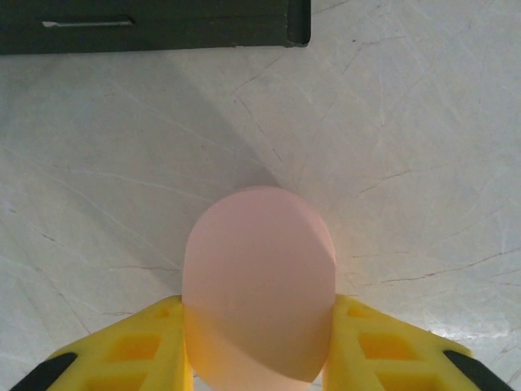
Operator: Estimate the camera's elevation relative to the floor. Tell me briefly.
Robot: It's 0.104 meters up.
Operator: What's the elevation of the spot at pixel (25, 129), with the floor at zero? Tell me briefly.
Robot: It's 0.000 meters up.
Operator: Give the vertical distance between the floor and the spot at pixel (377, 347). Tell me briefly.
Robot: It's 0.039 meters up.
